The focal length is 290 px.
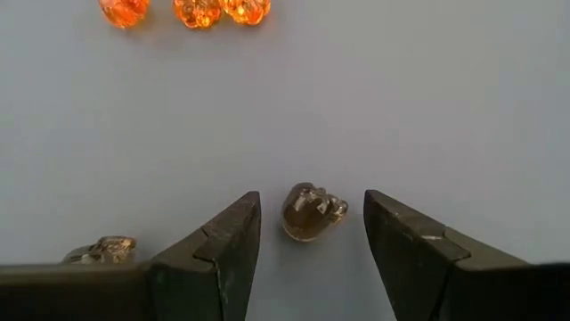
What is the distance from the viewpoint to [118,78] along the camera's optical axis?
5.07 inches

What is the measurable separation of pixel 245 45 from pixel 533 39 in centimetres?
14.4

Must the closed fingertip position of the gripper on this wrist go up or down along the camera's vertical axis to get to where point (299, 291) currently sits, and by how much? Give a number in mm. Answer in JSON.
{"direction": "down", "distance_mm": 30}

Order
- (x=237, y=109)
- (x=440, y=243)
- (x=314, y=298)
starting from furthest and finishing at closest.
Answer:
(x=237, y=109), (x=314, y=298), (x=440, y=243)

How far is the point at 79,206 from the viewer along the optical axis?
0.366ft

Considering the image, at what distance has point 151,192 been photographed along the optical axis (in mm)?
115

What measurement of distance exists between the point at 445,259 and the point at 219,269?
48mm

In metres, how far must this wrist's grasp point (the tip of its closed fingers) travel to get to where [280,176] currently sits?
0.018

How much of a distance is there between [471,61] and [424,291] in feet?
0.398

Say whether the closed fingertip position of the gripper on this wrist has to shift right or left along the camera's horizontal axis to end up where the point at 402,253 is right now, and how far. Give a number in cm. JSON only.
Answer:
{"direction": "right", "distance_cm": 2.2}

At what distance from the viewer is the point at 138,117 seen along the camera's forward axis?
124 millimetres

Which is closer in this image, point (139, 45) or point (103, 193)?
point (103, 193)

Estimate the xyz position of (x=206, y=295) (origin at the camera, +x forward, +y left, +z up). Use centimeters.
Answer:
(5.5, 1.4, -2.6)

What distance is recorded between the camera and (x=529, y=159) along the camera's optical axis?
4.93 inches

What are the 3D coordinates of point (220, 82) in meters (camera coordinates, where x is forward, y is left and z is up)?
(0.130, 0.027, 0.035)

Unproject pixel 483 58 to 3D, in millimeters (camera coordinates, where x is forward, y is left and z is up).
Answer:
(139, -98, 49)

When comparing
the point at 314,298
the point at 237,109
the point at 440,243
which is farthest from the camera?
the point at 237,109

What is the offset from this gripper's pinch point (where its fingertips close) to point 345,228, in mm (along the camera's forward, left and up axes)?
(5, -15, -8)

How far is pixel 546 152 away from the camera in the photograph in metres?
0.127

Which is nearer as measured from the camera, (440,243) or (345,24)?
(440,243)

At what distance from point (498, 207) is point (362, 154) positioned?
0.196 ft

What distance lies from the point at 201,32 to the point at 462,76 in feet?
0.413

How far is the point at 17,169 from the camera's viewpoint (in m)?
0.115

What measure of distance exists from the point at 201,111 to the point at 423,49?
0.110m

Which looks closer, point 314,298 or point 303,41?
point 314,298

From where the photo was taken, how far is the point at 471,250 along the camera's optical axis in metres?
0.062

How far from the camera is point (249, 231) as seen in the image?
0.284 feet
